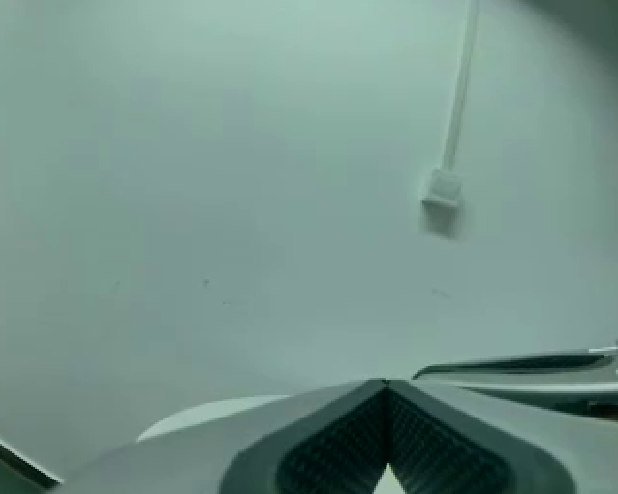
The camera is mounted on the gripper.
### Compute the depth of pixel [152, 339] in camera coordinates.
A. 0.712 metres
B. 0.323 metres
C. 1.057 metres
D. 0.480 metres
A

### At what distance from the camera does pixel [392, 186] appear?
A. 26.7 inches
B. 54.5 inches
A

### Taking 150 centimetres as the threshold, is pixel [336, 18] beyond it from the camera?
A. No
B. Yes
A

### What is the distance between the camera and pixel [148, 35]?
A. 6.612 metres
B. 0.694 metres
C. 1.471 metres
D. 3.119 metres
B

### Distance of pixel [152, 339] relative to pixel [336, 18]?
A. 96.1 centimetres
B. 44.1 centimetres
A

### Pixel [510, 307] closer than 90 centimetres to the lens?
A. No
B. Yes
B

